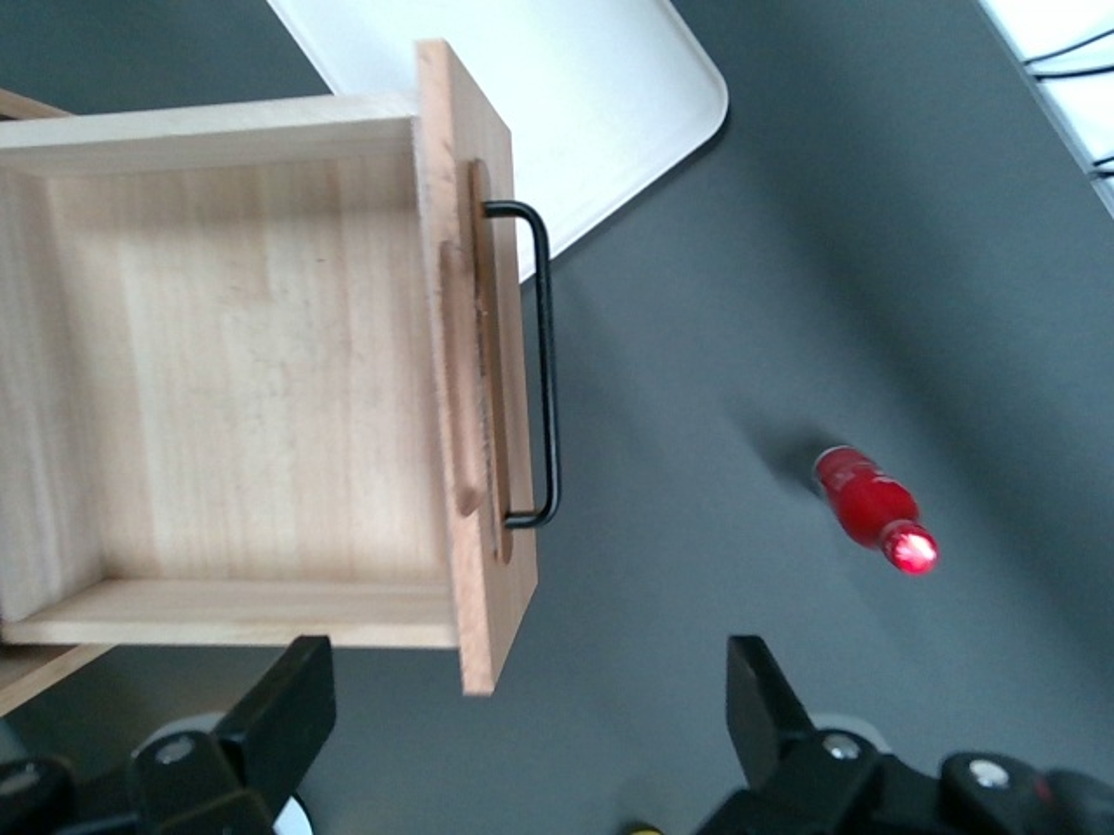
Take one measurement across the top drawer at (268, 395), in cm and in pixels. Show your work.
Actual span ≈ 29.0 cm
Endpoints: (268, 101), (268, 644)
Span in pixels = 644 - 101 = 543 px
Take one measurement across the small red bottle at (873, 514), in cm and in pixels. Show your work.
Actual span ≈ 5.1 cm
Endpoints: (853, 540), (899, 483)
Span in pixels = √((899 - 853)² + (540 - 483)²) = 73 px
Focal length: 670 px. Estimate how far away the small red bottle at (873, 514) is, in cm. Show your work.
Depth = focal length · actual span / span in pixels = 670 · 5.1 / 73 = 46.8 cm
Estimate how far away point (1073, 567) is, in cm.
56.6
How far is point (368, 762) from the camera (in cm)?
70.3
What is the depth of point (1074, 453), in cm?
55.2
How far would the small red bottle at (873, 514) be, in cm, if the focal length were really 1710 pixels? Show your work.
Depth = focal length · actual span / span in pixels = 1710 · 5.1 / 73 = 119.5 cm
